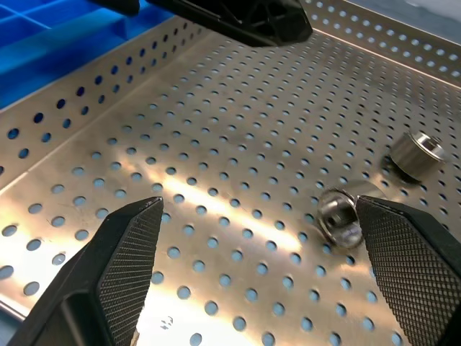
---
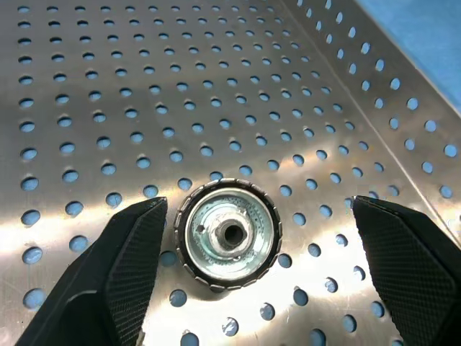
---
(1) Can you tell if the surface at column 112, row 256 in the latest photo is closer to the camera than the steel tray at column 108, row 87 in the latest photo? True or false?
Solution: true
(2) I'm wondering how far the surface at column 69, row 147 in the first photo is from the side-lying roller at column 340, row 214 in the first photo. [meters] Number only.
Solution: 0.180
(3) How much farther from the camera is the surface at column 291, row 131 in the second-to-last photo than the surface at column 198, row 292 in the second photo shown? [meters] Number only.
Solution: 0.105
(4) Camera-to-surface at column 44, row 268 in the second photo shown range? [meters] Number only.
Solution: 0.133
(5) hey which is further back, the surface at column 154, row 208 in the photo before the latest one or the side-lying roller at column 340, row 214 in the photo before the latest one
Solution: side-lying roller at column 340, row 214 in the photo before the latest one
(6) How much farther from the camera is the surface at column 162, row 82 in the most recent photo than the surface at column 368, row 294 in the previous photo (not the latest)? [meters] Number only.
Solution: 0.032
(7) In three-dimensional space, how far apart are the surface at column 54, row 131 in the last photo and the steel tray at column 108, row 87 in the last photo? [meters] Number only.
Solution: 0.046
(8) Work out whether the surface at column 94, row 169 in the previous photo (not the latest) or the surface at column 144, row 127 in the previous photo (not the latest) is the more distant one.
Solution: surface at column 144, row 127 in the previous photo (not the latest)
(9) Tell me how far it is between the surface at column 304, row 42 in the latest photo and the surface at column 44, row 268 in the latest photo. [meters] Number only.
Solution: 0.255
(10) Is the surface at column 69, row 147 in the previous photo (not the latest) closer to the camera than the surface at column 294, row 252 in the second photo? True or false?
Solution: false
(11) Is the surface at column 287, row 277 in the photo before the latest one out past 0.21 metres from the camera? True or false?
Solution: false
